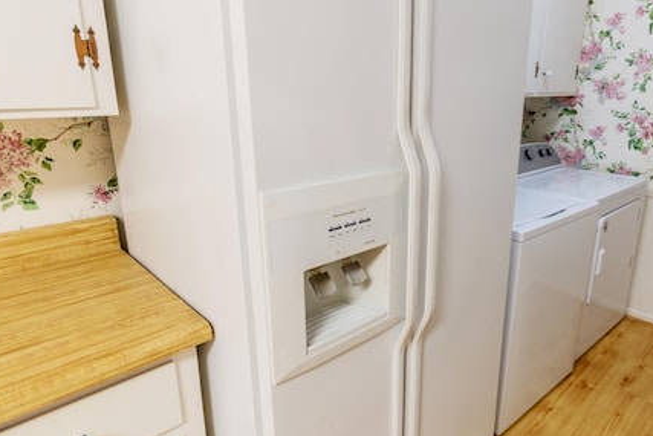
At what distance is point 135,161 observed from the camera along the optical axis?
1.23 metres

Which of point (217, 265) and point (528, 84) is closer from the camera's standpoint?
point (217, 265)

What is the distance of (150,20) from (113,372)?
2.29 feet

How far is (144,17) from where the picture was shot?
3.19 ft

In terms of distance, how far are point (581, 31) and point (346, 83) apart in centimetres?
220

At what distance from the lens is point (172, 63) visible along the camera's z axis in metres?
0.90

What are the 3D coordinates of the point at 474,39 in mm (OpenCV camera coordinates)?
(367, -439, 1054)

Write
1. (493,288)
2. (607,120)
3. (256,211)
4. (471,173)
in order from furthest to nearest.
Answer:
(607,120) → (493,288) → (471,173) → (256,211)

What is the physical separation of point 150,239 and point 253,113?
68 centimetres

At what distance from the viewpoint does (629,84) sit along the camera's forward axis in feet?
7.65

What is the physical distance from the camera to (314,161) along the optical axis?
81cm

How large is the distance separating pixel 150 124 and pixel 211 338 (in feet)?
1.67

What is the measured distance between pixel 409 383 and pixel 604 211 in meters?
1.45

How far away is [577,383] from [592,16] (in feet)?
6.66

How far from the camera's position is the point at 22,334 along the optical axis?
1.01 meters

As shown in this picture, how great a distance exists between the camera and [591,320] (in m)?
2.19

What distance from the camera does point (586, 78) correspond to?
8.21ft

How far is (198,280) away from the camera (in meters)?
1.01

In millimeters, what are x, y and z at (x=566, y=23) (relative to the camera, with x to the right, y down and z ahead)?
(1253, -1012, 2183)

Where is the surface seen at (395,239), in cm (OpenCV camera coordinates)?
(15, 5, 96)

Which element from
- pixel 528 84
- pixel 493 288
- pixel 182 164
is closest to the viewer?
pixel 182 164

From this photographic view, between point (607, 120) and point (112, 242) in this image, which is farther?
point (607, 120)

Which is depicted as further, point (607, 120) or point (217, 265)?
point (607, 120)
